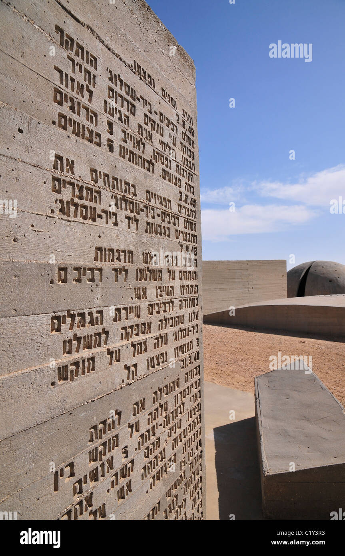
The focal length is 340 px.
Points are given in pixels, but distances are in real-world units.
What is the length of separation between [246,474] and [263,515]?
0.89 m

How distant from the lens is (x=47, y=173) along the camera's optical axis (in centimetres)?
216

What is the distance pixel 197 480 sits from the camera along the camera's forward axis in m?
3.99

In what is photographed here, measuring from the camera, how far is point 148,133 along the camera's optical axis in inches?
129

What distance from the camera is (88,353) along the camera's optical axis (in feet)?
7.94

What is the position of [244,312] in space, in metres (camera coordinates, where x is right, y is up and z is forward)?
(3.30, -1.58, 15.38)

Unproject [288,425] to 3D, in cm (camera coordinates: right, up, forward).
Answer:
(153, -195, 447)

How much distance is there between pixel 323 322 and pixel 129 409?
480 inches

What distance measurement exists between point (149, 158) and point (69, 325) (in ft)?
6.04

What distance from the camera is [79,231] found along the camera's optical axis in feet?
7.84

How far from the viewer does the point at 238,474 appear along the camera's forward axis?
15.3 ft

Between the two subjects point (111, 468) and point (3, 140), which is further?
point (111, 468)

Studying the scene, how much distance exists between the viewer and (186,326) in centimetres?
391

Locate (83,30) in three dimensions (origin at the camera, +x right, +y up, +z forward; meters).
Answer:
(-0.65, 1.81, 2.47)

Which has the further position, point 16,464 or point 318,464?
point 318,464

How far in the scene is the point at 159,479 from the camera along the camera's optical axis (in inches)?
126

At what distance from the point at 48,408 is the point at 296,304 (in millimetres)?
13483

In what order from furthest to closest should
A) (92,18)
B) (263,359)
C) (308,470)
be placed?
(263,359)
(308,470)
(92,18)

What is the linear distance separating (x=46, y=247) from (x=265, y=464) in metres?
3.29

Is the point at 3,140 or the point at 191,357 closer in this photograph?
the point at 3,140

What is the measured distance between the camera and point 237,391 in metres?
7.70

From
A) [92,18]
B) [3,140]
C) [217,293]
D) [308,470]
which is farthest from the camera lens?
[217,293]

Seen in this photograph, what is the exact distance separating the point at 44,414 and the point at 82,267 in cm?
99
